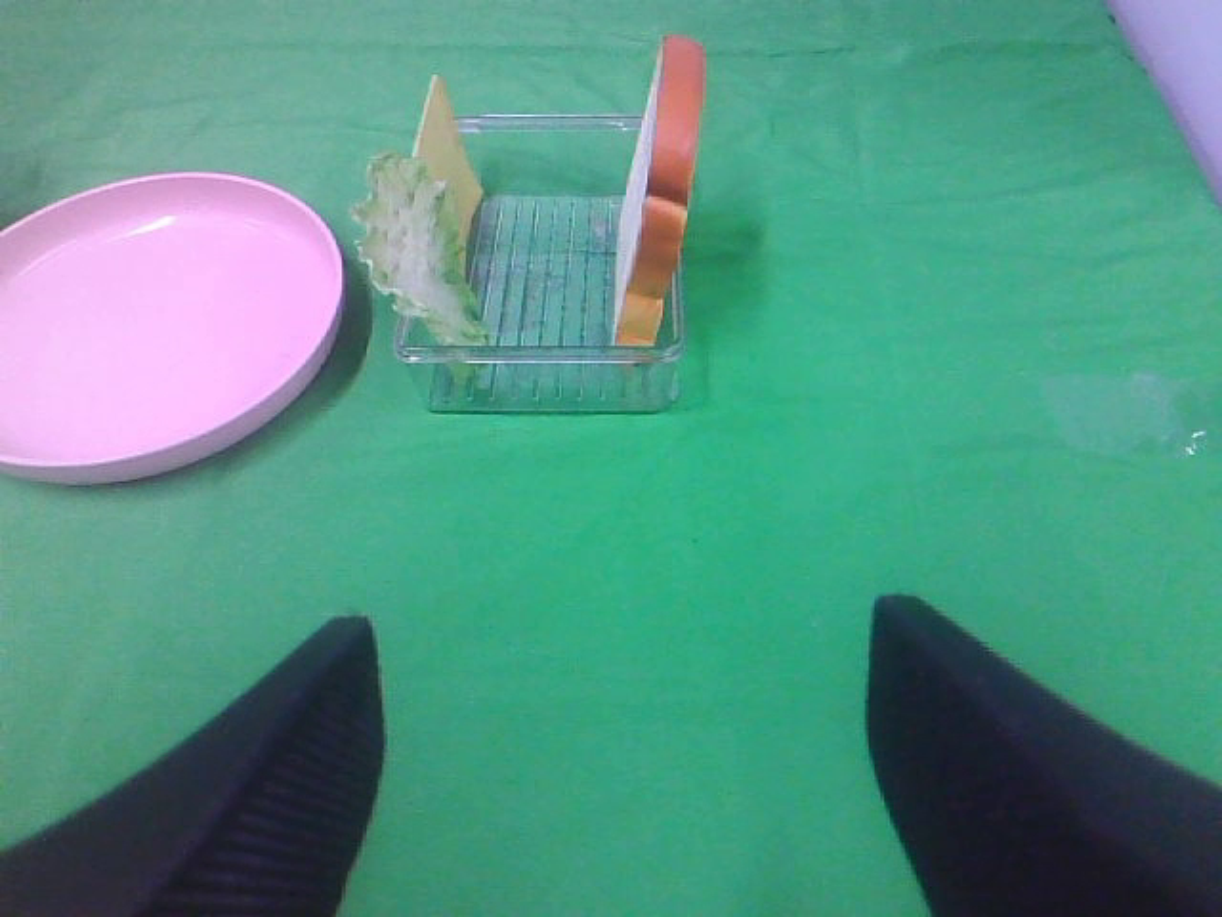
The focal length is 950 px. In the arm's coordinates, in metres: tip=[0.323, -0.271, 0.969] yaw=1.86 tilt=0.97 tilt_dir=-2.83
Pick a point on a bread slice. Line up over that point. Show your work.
Bread slice: at (652, 218)
Going straight down, the gripper lands: below the picture
Error right in the picture ~ 0.020 m
Error up in the picture ~ 0.266 m
Picture right, in the arm's axes = (cos(yaw), sin(yaw)) = (cos(1.86), sin(1.86)) = (-0.285, 0.958)
Picture up, in the arm's axes = (-sin(yaw), cos(yaw)) = (-0.958, -0.285)
Move = error right * picture right + error up * picture up = 0.020 * (-0.285, 0.958) + 0.266 * (-0.958, -0.285) = (-0.261, -0.057) m
Target = tip + move = (0.323, -0.271) + (-0.261, -0.057) = (0.062, -0.328) m
Distance to move = sqrt((-0.261)**2 + (-0.057)**2) = 0.267 m
Lined up before moving (within 0.02 m)? 0.267 >= 0.02, so no
